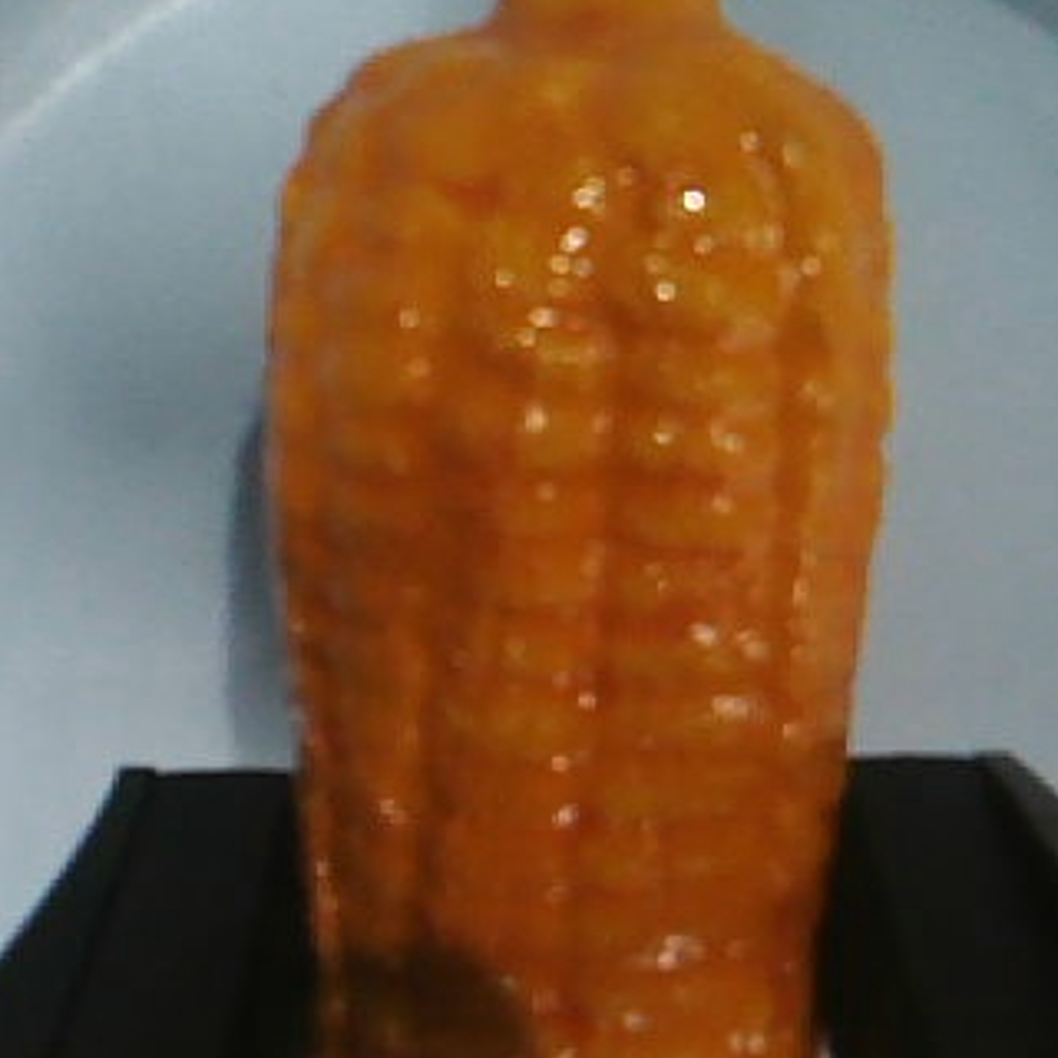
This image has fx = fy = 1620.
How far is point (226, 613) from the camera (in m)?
0.159
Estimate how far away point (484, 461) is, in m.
0.098
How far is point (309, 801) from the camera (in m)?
0.107
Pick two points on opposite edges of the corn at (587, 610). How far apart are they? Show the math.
Physical size ≈ 3.9 cm
Opposite edges: (285, 610), (861, 610)
Apparent size = 861 − 285 = 576 px
